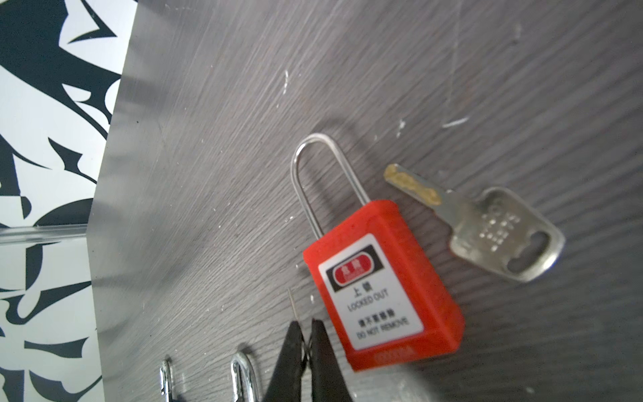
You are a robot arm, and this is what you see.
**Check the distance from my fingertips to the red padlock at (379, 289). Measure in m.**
About 0.041 metres.

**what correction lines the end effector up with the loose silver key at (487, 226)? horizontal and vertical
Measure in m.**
Right by 0.058 metres, up by 0.049 metres.

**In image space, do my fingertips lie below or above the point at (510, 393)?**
Above.

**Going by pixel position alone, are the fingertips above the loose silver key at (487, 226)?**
No.

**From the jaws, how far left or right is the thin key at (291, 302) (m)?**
Left by 0.007 metres.

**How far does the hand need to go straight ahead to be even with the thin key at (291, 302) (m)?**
About 0.028 metres.

